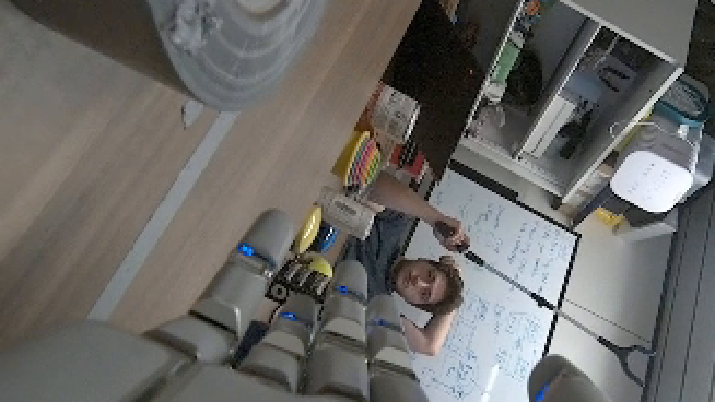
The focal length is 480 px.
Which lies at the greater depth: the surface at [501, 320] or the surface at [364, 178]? The surface at [501, 320]
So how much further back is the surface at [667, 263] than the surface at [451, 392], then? 553 mm
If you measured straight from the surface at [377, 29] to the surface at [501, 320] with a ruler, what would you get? 1821 mm
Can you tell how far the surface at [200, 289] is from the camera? 351 mm
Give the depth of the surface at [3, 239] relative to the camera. 181 mm
